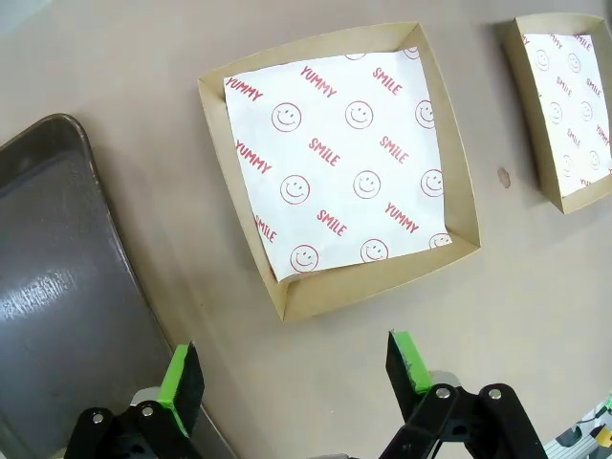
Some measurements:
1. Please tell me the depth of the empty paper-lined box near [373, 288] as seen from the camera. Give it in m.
0.201
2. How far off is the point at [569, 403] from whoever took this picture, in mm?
290
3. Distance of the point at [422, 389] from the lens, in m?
0.101
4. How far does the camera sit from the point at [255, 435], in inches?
9.7
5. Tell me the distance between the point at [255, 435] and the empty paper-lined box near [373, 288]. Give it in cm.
15.9
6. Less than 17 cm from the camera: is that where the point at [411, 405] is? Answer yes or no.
yes
